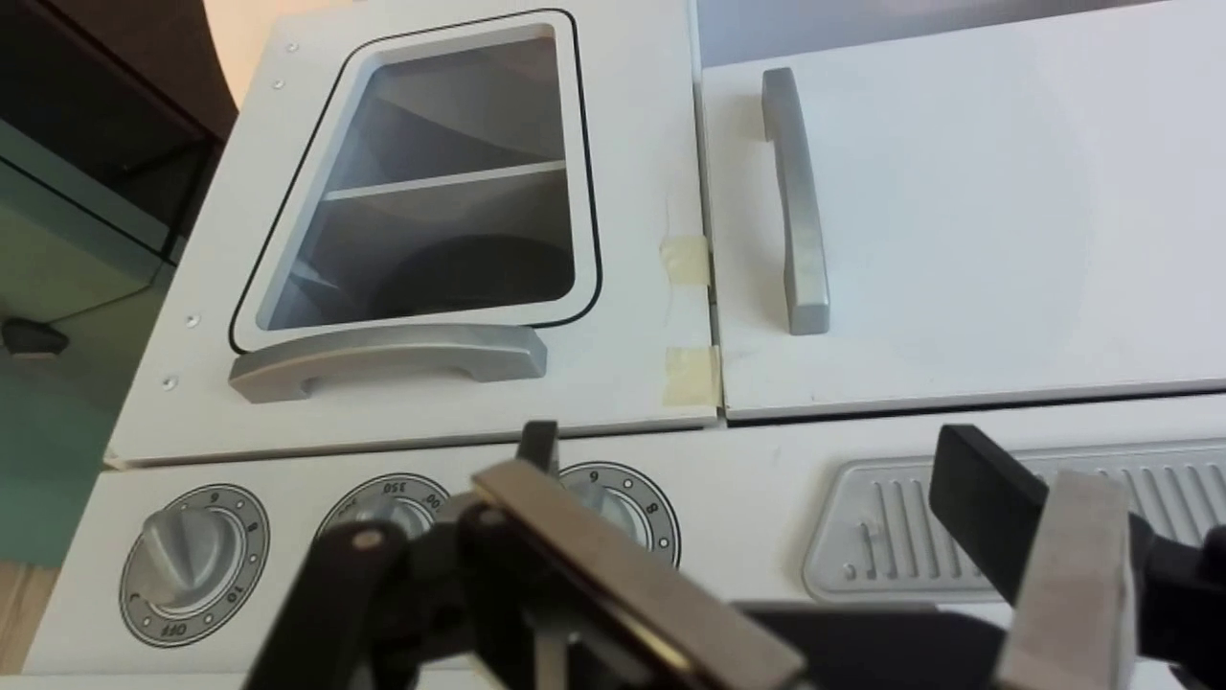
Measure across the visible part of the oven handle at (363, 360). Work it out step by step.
Physical size ≈ 12.0 cm
Edges: (230, 372), (544, 344)
Apparent size = √((544 − 230)² + (372 − 344)²) = 315 px
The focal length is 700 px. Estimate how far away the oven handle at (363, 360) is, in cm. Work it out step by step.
Depth = focal length × physical size ÷ apparent size = 700 × 12.0 ÷ 315 = 26.7 cm
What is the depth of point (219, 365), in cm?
29.1
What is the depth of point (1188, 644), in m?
0.113
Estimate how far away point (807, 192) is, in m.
0.246
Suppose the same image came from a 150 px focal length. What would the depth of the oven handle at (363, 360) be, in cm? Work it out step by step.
Depth = focal length × physical size ÷ apparent size = 150 × 12.0 ÷ 315 = 5.7 cm
